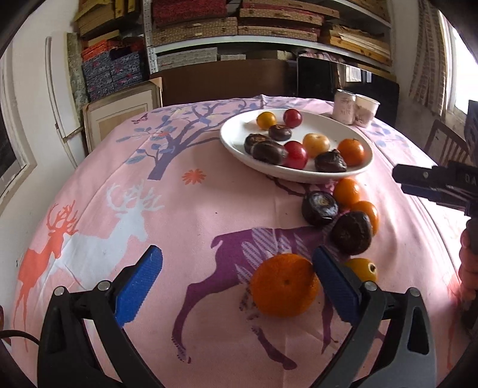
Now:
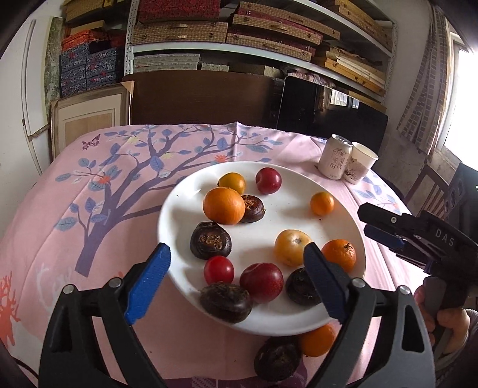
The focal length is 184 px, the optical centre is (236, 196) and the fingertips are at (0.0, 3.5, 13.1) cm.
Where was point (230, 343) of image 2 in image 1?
[279, 200]
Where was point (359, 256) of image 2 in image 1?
[366, 150]
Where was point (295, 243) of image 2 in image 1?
[316, 138]
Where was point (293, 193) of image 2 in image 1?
[313, 127]
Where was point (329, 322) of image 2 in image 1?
[349, 173]
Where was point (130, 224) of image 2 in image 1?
[194, 148]
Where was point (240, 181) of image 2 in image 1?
[272, 116]
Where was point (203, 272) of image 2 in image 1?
[254, 150]
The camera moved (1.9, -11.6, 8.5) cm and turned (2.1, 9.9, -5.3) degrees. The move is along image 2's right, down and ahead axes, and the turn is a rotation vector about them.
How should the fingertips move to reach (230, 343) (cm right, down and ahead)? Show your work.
Match in image 1: (279, 200)
Lens distortion: too large to triangulate
Estimated depth ≈ 12.7 cm
Right of the camera ≈ -0.5 cm
Down from the camera ≈ 13.3 cm
From the fingertips = (right, down, depth) - fingertips = (-0.5, 13.3, 12.7) - (0.0, 3.5, 13.1) = (-0.5, 9.8, -0.4) cm
Between the fingers? no
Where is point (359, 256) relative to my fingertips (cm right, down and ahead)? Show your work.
Match in image 1: (366, 150)
Lens distortion: too large to triangulate
Estimated depth ≈ 18.1 cm
Right of the camera ≈ 15.2 cm
Down from the camera ≈ 7.4 cm
From the fingertips = (right, down, depth) - fingertips = (15.2, 7.4, 18.1) - (0.0, 3.5, 13.1) = (15.2, 3.9, 5.0) cm
Between the fingers? no
